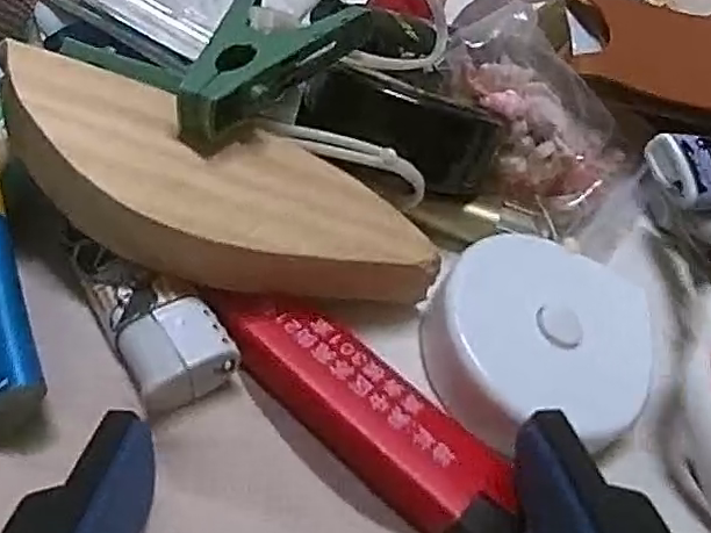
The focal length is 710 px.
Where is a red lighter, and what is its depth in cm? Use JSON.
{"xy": [454, 491], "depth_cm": 11.7}
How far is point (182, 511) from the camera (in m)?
0.113
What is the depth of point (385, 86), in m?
0.151
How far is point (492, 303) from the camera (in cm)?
14.1
